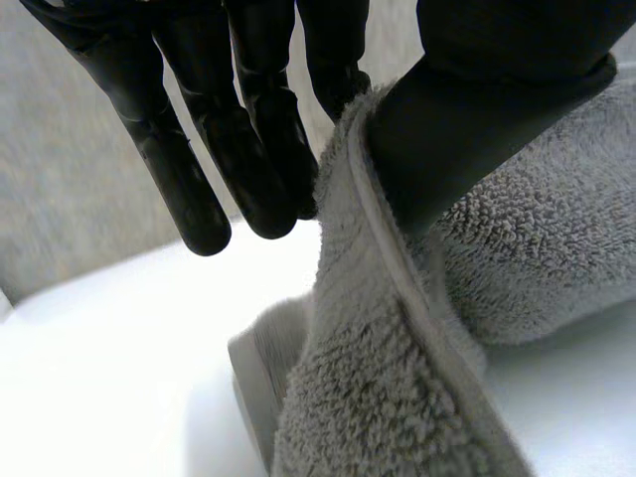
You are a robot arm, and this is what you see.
- foreground pick, pixel column 207, row 262 vs pixel column 258, row 303: pixel column 258, row 303
- pixel column 70, row 132 vs pixel column 26, row 349 farther: pixel column 70, row 132
- pixel column 74, row 232 camera depth: 63.7 centimeters
- pixel column 148, row 460 camera range: 33.3 centimeters
- pixel column 128, row 318 camera depth: 51.3 centimeters
- range pixel column 207, row 262 to pixel column 128, row 318: 13.8 centimeters
